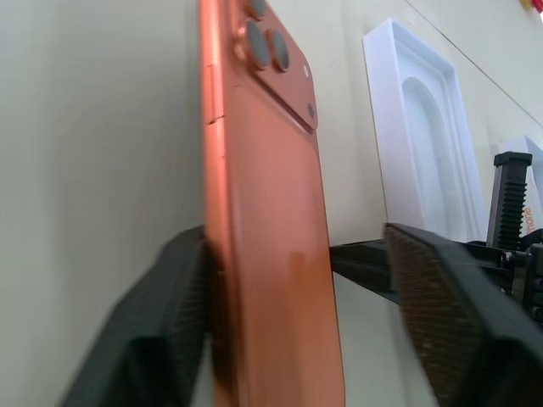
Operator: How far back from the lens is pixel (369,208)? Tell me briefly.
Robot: Close to 19.8cm.
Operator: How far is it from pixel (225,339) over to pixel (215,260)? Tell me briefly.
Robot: 1.8cm
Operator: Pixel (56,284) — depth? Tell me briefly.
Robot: Around 8.9cm.
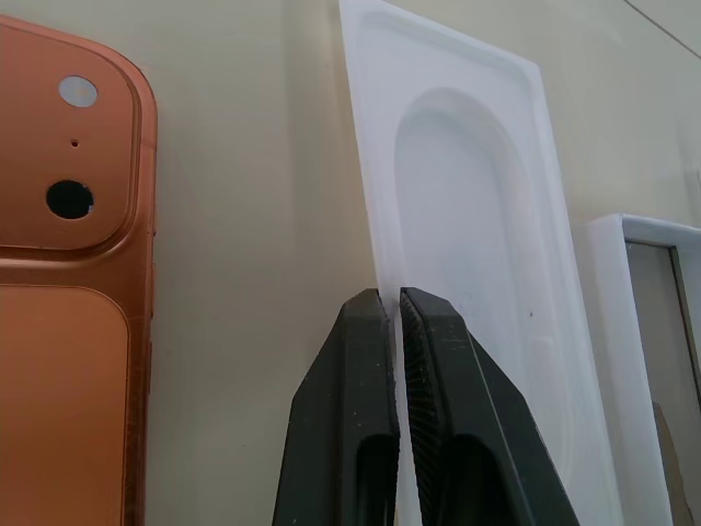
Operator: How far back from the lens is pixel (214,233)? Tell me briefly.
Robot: Close to 10.1cm.
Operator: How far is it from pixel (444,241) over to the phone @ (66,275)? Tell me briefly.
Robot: 9.6cm
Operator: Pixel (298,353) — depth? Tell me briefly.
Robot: Around 10.6cm.
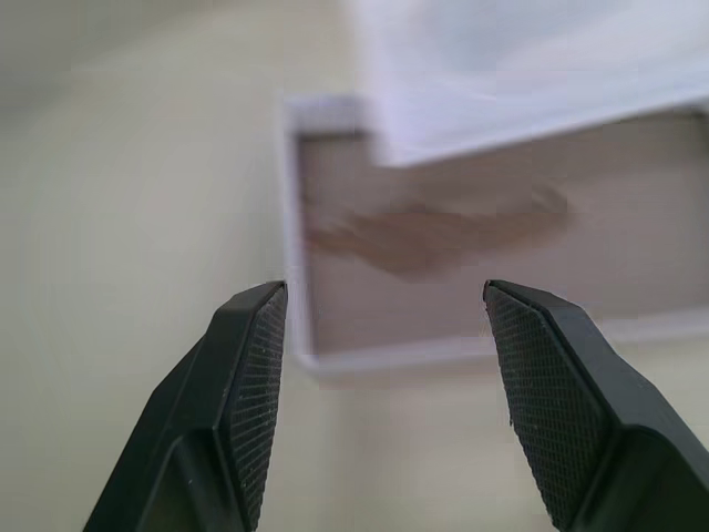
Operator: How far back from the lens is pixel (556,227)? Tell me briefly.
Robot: Close to 16.9cm.
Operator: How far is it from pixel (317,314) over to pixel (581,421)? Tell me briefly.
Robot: 10.1cm
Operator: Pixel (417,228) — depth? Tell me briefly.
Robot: Around 16.7cm.
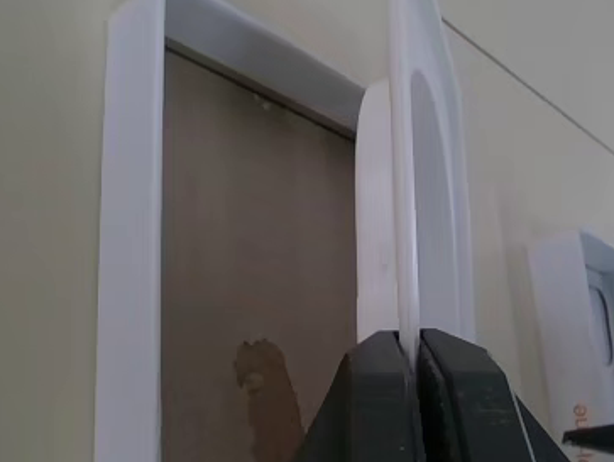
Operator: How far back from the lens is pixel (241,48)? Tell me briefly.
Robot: Close to 17.6cm.
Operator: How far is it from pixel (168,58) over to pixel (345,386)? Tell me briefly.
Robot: 11.7cm
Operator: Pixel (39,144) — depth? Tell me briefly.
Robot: Around 14.3cm.
